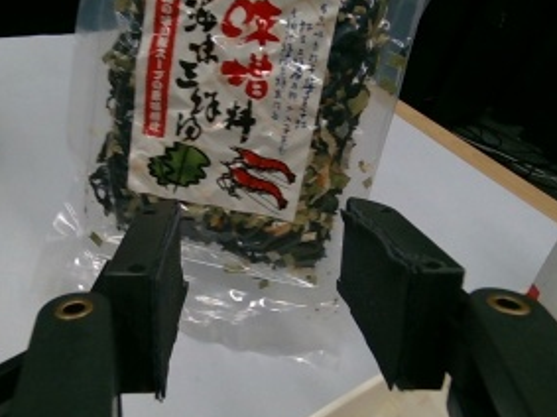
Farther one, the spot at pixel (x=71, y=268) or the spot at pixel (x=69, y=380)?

spot at pixel (x=71, y=268)

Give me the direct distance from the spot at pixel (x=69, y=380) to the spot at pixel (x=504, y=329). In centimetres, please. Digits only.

6.0

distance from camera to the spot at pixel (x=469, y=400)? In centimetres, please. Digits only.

7.1

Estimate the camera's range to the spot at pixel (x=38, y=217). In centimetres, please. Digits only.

29.6

